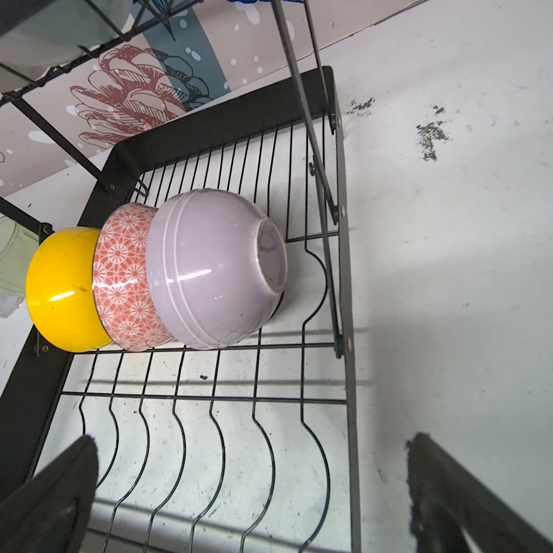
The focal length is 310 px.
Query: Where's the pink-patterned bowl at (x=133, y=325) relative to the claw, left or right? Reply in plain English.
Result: Should be left.
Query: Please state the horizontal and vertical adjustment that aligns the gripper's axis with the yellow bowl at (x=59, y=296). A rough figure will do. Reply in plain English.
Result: The alignment correction needed for the yellow bowl at (x=59, y=296) in the gripper's own frame is 151 mm to the left and 39 mm down.
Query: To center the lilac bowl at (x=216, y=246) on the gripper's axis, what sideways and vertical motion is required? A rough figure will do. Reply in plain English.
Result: I'd say 20 mm to the left and 15 mm up.
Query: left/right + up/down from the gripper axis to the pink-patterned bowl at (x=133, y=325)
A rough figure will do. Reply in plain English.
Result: The sideways and vertical offset from the gripper's axis to the pink-patterned bowl at (x=133, y=325) is 84 mm to the left and 45 mm down.
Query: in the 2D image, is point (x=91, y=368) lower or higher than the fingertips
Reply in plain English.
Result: Point (x=91, y=368) is higher in the 2D image.
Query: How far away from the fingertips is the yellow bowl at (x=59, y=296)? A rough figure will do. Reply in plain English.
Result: 217 mm away.
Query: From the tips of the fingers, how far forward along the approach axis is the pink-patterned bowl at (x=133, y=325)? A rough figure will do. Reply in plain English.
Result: I'd say 122 mm.
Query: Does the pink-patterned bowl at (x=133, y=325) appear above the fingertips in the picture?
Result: Yes.
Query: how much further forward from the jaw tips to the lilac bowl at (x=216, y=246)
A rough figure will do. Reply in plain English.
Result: It's 115 mm.
